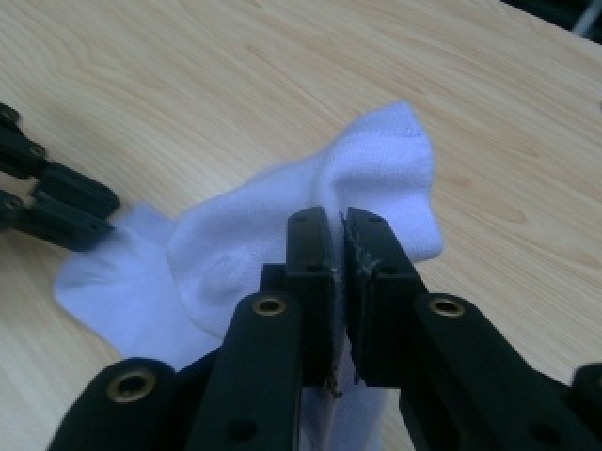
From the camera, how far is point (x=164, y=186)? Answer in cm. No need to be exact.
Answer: 26 centimetres.
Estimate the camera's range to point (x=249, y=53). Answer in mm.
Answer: 344 millimetres.
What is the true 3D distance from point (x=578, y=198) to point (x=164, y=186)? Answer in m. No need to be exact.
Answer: 0.28 metres.
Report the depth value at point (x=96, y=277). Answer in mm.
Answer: 218 millimetres.
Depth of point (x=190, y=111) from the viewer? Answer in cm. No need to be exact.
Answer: 30 centimetres.
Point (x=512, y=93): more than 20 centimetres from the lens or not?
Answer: Yes.
